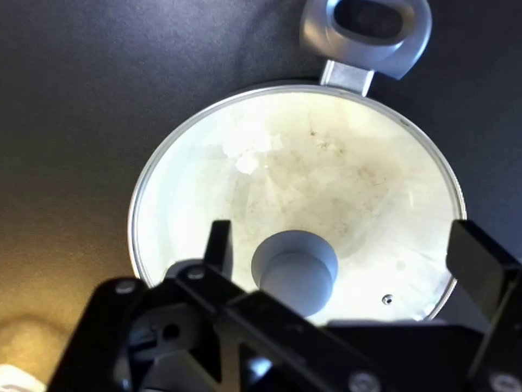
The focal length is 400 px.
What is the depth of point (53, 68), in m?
0.35
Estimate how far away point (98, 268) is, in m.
0.43
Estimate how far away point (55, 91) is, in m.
0.35
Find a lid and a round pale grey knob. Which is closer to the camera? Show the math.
Lid: pixel (297, 159), depth ≈ 36.9 cm
Round pale grey knob: pixel (294, 259), depth ≈ 28.4 cm
Depths: 28.4 < 36.9
Closer to the camera: round pale grey knob
